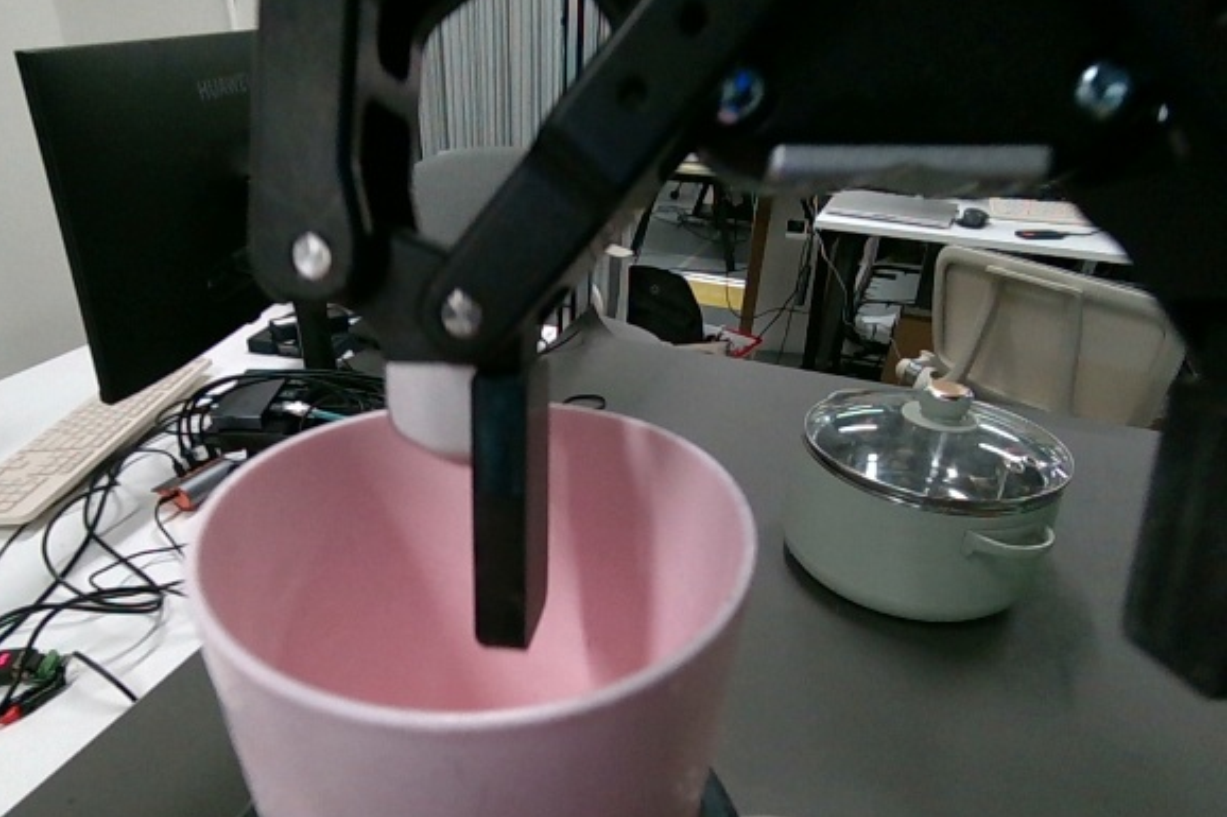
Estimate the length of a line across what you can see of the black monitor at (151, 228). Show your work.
True size: about 32.3 cm
Edges: (135, 41), (164, 375)
Size in pixels = sqrt((164 - 135)^2 + (375 - 41)^2) = 335 px
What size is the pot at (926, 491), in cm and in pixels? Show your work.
True size: about 21.4 cm
Edges: (897, 613), (954, 384)
Size in pixels = sqrt((954 - 897)^2 + (613 - 384)^2) = 236 px
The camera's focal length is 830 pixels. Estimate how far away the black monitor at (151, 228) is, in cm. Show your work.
Distance = focal length * true size / size in pixels = 830 * 32.3 / 335 = 80.0 cm
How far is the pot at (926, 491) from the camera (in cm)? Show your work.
Distance = focal length * true size / size in pixels = 830 * 21.4 / 236 = 75.3 cm
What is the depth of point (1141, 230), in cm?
11.6
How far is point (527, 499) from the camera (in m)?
0.120
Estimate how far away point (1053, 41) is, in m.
0.102
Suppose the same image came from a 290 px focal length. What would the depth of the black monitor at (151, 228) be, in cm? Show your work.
Distance = focal length * true size / size in pixels = 290 * 32.3 / 335 = 28.0 cm
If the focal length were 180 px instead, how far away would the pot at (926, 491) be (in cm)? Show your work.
Distance = focal length * true size / size in pixels = 180 * 21.4 / 236 = 16.3 cm
